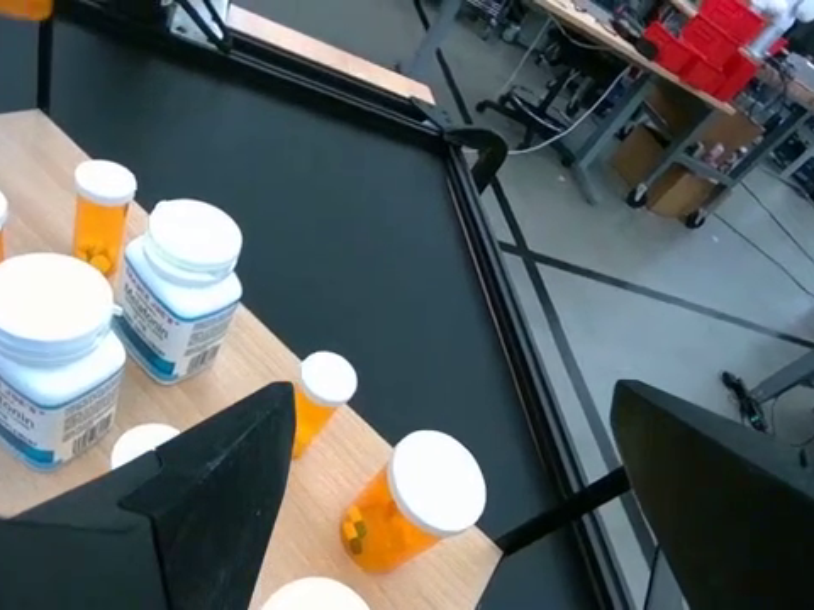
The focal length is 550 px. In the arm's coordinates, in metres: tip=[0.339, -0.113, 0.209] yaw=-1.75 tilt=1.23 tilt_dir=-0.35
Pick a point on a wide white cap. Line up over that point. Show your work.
Wide white cap: pixel (104, 178)
Spot straight below the gripper: (284, 589)
Offset right in the picture ≈ -0.119 m
Offset up in the picture ≈ 0.165 m
Picture right, in the arm's axes = (cos(yaw), sin(yaw)) = (cos(-1.75), sin(-1.75)) = (-0.178, -0.984)
Picture up, in the arm's axes = (-sin(yaw), cos(yaw)) = (0.984, -0.178)
Move = offset right · picture right + offset up · picture up = -0.119 · (-0.178, -0.984) + 0.165 · (0.984, -0.178) = (0.184, 0.088) m
New position = tip + move = (0.339, -0.113) + (0.184, 0.088) = (0.523, -0.025) m
Distance to move = √(0.184² + 0.088²) = 0.204 m
Lined up already (within 0.02 m)? 0.204 ≥ 0.02, so no
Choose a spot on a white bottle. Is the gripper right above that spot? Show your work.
White bottle: pixel (180, 280)
Spot straight below the gripper: (284, 589)
Offset right in the picture ≈ -0.068 m
Offset up in the picture ≈ 0.111 m
Picture right, in the arm's axes = (cos(yaw), sin(yaw)) = (cos(-1.75), sin(-1.75)) = (-0.178, -0.984)
Picture up, in the arm's axes = (-sin(yaw), cos(yaw)) = (0.984, -0.178)
Move = offset right · picture right + offset up · picture up = -0.068 · (-0.178, -0.984) + 0.111 · (0.984, -0.178) = (0.121, 0.047) m
New position = tip + move = (0.339, -0.113) + (0.121, 0.047) = (0.460, -0.066) m
Distance to move = √(0.121² + 0.047²) = 0.130 m
Lined up (within 0.02 m)? 0.130 ≥ 0.02, so no
